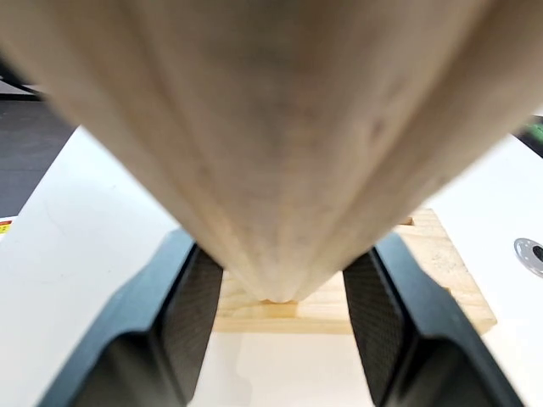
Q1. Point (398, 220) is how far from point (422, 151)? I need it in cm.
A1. 2.1 cm

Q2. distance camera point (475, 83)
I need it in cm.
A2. 3.9 cm

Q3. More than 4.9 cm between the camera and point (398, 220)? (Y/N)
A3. Y

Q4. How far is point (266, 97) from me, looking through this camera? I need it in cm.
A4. 3.9 cm

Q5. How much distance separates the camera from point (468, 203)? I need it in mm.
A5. 331 mm

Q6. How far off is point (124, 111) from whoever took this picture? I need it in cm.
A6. 4.2 cm

